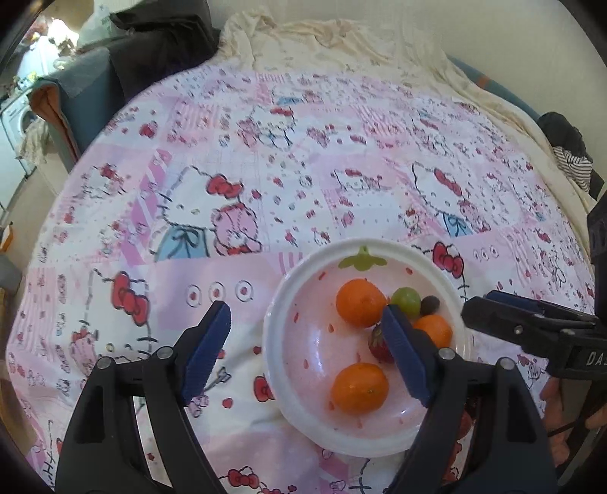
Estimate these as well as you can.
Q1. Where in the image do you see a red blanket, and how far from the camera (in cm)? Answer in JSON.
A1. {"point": null, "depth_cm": null}

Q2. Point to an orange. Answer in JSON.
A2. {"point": [360, 303]}

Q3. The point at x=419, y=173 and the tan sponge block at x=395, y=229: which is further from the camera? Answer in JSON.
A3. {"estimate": null}

